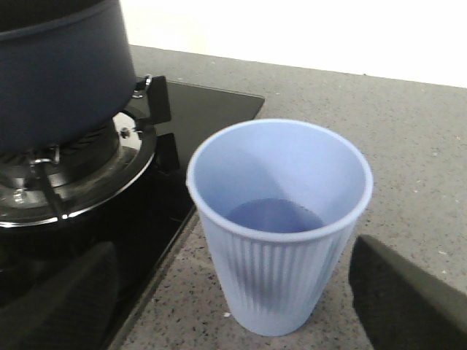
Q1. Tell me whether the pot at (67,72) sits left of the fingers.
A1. Yes

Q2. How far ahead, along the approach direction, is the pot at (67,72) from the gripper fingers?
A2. About 140 millimeters

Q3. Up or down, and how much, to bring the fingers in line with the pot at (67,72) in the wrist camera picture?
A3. Up: 47 millimeters

